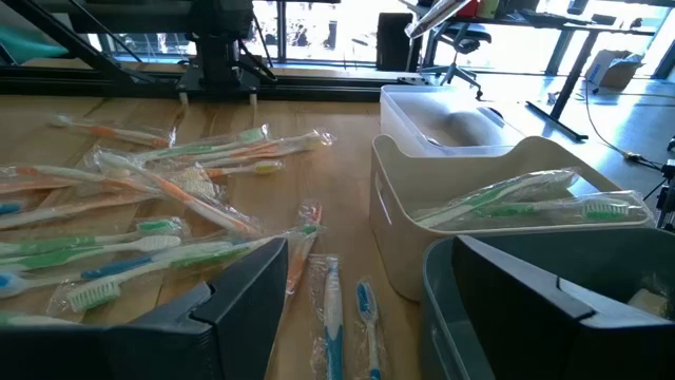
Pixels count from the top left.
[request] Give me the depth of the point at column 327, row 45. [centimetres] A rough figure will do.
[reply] 353 centimetres
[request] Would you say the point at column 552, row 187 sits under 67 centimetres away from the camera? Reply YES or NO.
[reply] YES
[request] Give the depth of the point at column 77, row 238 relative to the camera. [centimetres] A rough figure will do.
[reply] 28 centimetres
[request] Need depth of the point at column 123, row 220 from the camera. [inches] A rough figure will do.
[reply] 12 inches
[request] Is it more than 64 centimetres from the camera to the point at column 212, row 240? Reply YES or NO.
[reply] NO
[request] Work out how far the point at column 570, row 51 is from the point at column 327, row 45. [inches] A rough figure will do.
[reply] 98 inches
